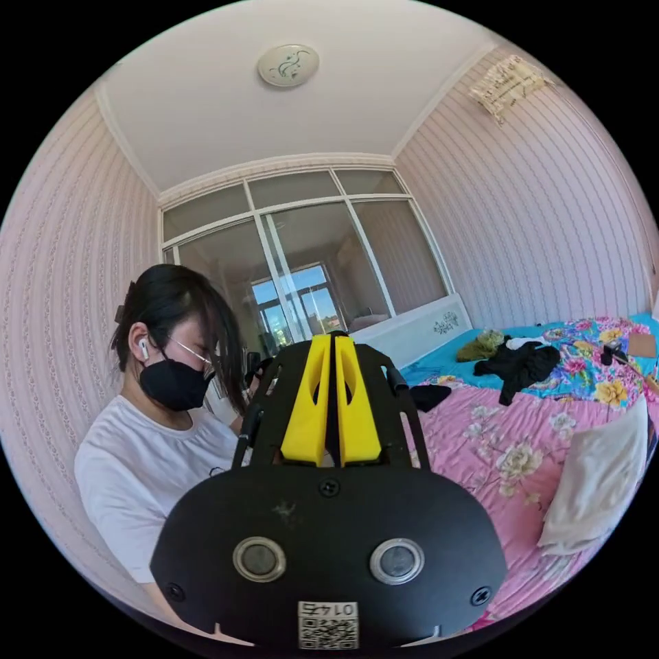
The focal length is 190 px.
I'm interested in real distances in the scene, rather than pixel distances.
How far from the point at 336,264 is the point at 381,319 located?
0.796 metres

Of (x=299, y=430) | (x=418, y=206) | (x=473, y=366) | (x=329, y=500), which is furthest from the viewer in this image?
(x=418, y=206)

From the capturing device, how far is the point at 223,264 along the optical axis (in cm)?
173.4

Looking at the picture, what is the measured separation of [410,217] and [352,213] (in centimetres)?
91.4

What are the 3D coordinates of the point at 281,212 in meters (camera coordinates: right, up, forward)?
(-0.547, 1.380, 1.849)

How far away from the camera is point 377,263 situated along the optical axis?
2.103 meters

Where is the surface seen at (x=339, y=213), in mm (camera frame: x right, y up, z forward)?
(103, 1485, 2046)

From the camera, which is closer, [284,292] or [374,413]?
[374,413]

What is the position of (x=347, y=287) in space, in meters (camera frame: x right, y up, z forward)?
(0.187, 0.552, 2.109)

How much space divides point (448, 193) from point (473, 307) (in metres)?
1.512

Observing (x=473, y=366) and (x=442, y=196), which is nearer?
(x=473, y=366)

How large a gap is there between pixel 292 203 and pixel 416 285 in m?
1.791

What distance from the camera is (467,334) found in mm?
2038

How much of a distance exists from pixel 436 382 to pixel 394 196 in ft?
7.962

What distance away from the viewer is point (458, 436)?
76.6 centimetres

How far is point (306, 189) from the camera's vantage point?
1872 mm

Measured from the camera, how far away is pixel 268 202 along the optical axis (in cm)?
176.5

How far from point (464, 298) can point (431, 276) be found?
21.47 inches

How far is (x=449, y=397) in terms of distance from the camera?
1.123m

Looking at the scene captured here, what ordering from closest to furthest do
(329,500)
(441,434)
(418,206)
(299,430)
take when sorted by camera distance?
(329,500) → (299,430) → (441,434) → (418,206)

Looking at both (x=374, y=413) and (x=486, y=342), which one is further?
(x=486, y=342)

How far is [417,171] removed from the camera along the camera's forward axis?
192.9 centimetres

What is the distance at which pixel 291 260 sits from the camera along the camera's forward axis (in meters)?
1.934
